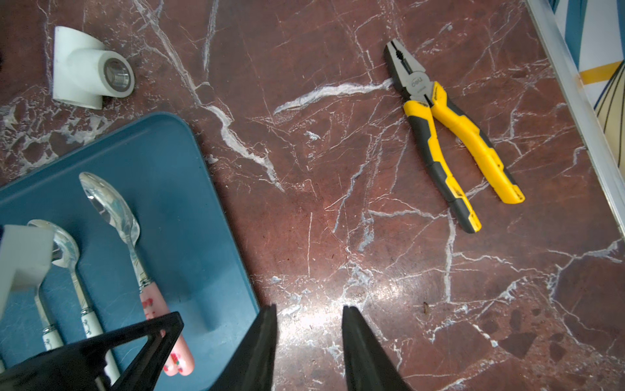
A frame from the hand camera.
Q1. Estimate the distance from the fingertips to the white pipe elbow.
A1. 274 mm

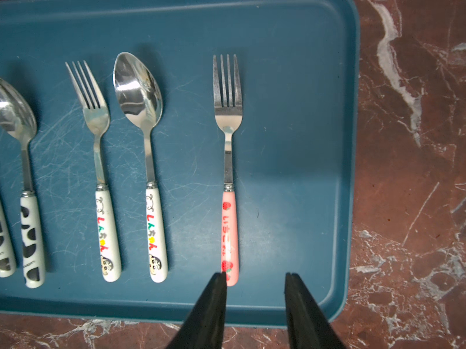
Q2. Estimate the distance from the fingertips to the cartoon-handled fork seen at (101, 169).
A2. 168 mm

